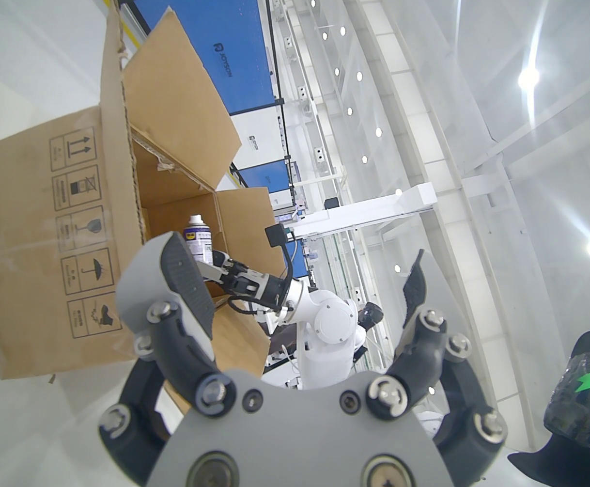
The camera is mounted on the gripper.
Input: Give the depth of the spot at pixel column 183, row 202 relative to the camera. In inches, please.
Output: 19.4 inches from the camera.
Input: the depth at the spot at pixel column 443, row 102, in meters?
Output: Its depth is about 4.285 meters.
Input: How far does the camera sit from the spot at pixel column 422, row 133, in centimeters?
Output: 457.0 centimeters or so.
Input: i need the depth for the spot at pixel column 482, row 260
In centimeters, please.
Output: I'd estimate 435.8 centimeters.
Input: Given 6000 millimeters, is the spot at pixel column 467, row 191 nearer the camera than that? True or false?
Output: true
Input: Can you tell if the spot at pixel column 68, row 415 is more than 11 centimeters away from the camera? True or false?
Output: true
